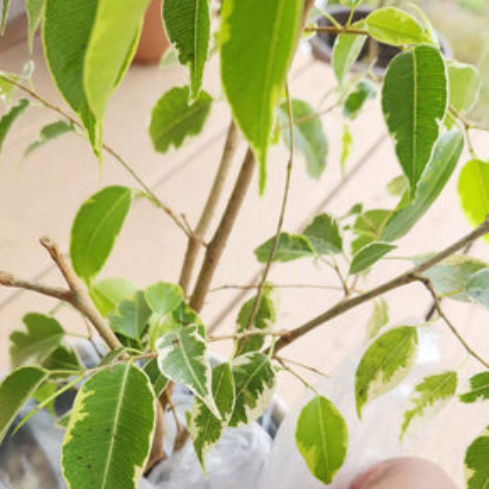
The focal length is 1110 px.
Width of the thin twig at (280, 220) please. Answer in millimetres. ~2 mm
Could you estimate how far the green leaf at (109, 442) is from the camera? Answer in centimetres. ~39.6 cm
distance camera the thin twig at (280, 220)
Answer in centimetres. ~43.0 cm
